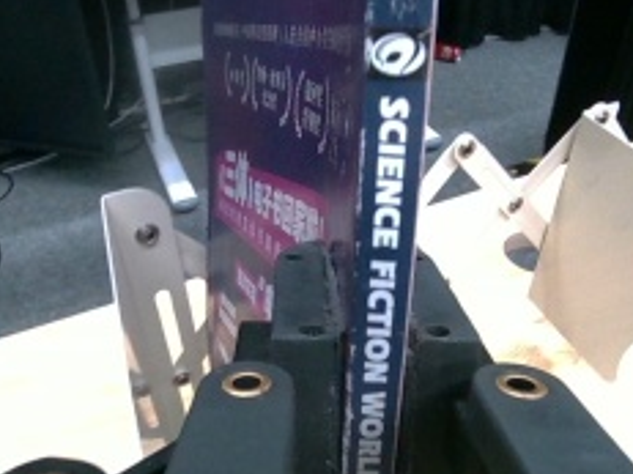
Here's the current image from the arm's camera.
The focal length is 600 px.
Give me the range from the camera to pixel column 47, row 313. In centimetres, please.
129.4 cm
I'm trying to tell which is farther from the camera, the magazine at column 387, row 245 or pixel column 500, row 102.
Pixel column 500, row 102
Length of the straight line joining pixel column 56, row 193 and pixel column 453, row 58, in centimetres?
152.4 cm
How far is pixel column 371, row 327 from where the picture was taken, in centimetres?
7.4 cm
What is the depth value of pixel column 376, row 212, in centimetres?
6.9 cm
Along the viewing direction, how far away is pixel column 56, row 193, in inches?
65.4 in
